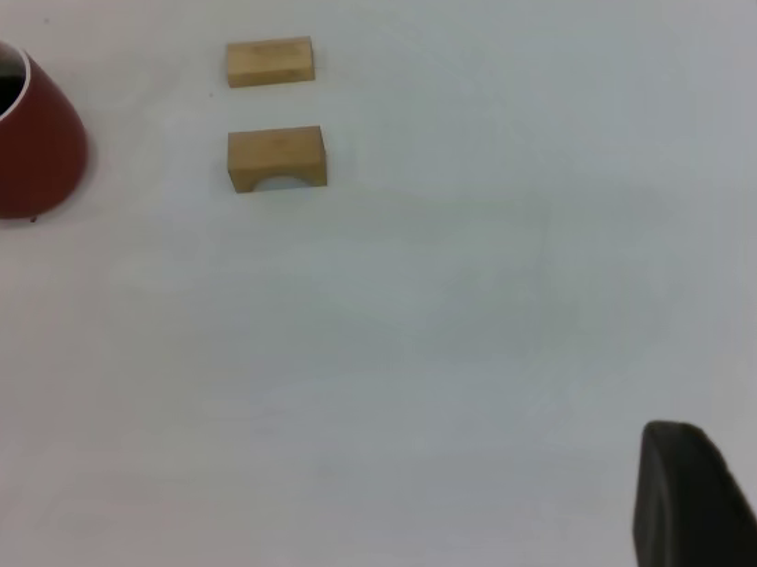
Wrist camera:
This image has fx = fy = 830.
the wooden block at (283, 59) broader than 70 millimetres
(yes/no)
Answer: No
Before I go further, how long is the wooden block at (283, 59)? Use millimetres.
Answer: Estimated 64 millimetres.
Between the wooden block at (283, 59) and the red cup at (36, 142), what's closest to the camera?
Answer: The red cup is in front.
